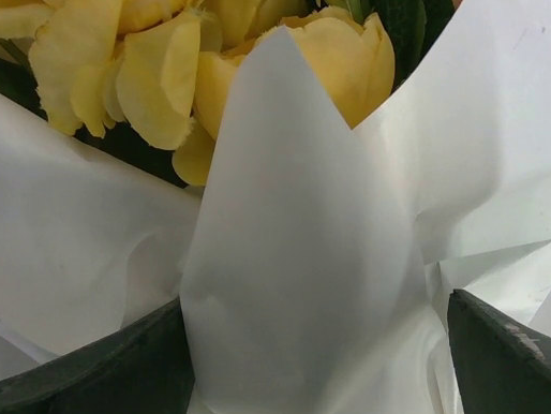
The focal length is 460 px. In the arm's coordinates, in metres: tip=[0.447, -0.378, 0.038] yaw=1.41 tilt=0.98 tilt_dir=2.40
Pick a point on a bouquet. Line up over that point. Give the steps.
Bouquet: at (291, 153)
Going straight down, the gripper lands at: (321, 299)
Error right in the image ≈ -0.030 m
Error up in the image ≈ 0.043 m
Image right, in the arm's axes = (cos(yaw), sin(yaw)) = (cos(1.41), sin(1.41)) = (0.160, 0.987)
Image up, in the arm's axes = (-sin(yaw), cos(yaw)) = (-0.987, 0.160)
Move = error right × image right + error up × image up = -0.030 × (0.160, 0.987) + 0.043 × (-0.987, 0.160) = (-0.047, -0.023) m
New position = tip + move = (0.447, -0.378) + (-0.047, -0.023) = (0.400, -0.401) m
Distance to move = √((-0.047)² + (-0.023)²) = 0.052 m
Lined up already (within 0.02 m)? 0.052 ≥ 0.02, so no
